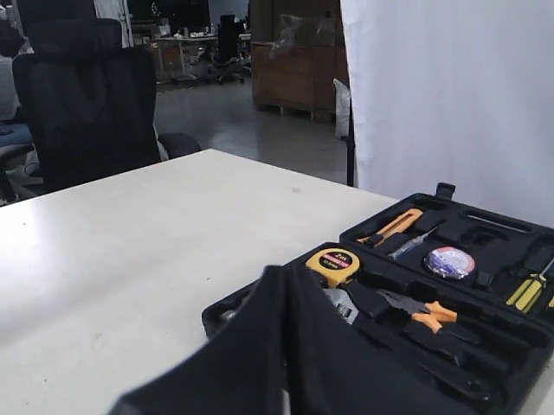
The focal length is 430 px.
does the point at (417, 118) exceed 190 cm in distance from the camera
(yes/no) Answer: no
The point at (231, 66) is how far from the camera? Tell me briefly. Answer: The point at (231, 66) appears at a camera distance of 578.8 cm.
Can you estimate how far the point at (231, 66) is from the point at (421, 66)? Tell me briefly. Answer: The 3D distance between the point at (421, 66) and the point at (231, 66) comes to 502.6 cm.
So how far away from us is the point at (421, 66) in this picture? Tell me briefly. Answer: The point at (421, 66) lies at roughly 105.2 cm from the camera.
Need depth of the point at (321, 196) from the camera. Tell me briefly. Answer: Along the camera's viewing axis, the point at (321, 196) is 78.8 cm out.
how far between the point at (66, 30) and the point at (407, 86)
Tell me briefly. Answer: Between the point at (66, 30) and the point at (407, 86), the distance is 102.8 cm.
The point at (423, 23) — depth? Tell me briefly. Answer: From where the picture was taken, the point at (423, 23) is about 102.6 cm away.
